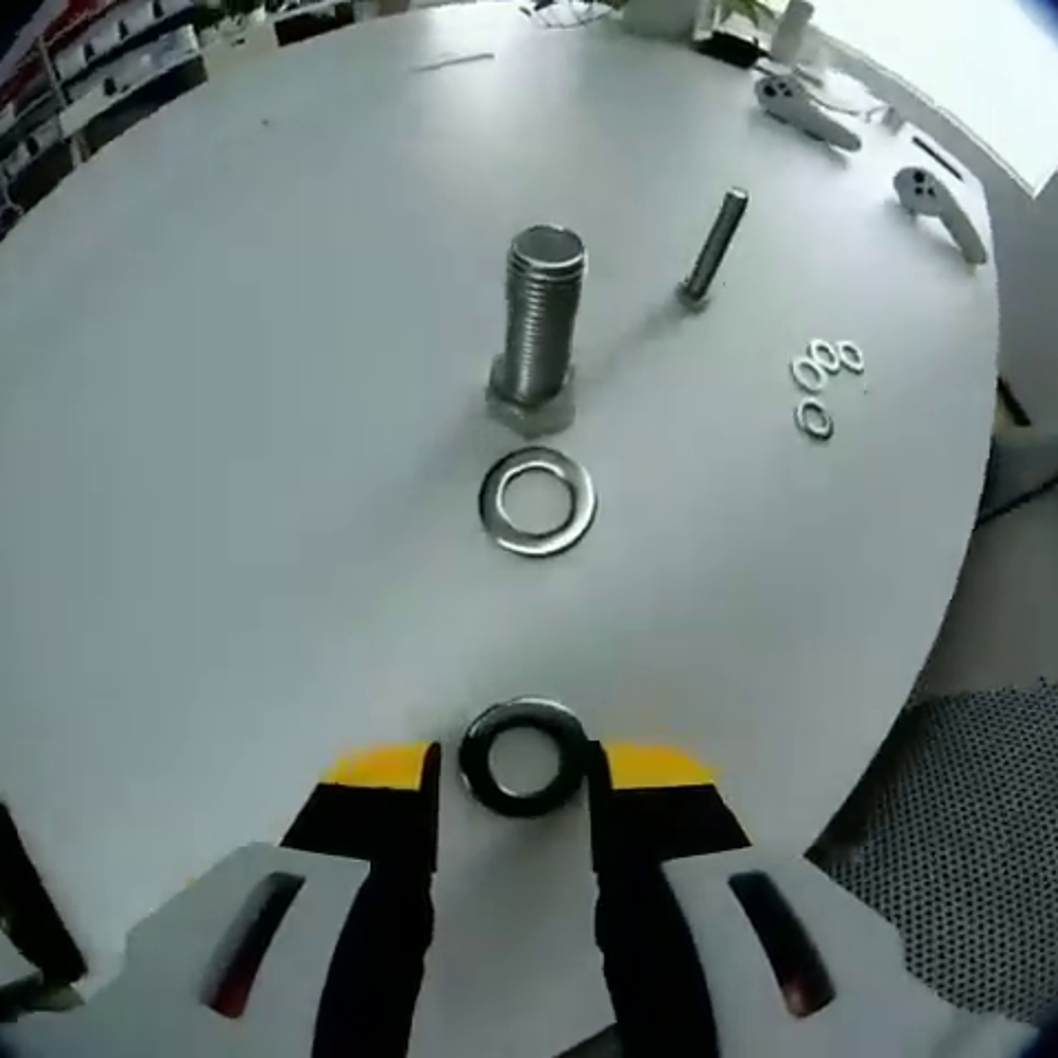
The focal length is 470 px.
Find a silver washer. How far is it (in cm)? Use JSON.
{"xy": [536, 545], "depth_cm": 14.2}
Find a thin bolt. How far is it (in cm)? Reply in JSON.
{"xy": [693, 287], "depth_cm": 16.6}
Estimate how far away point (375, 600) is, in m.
0.138
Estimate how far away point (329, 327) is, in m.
0.169
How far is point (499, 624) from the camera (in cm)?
13.6
